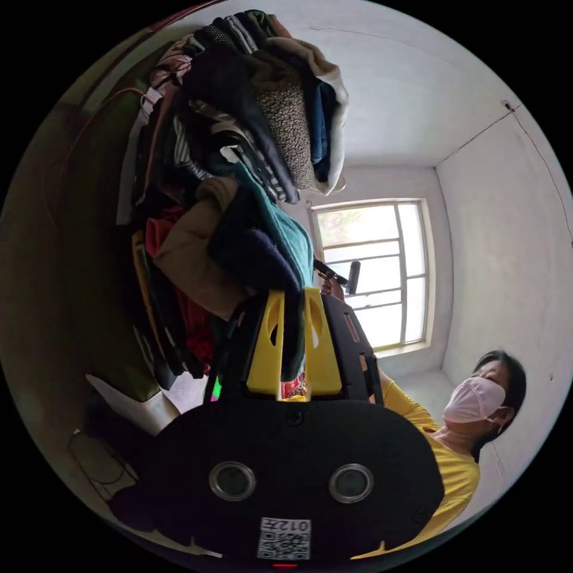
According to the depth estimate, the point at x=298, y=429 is 0.043 m from the camera.
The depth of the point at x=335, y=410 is 0.048 m.
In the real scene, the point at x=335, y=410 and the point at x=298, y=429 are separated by 0.014 m, point to point.
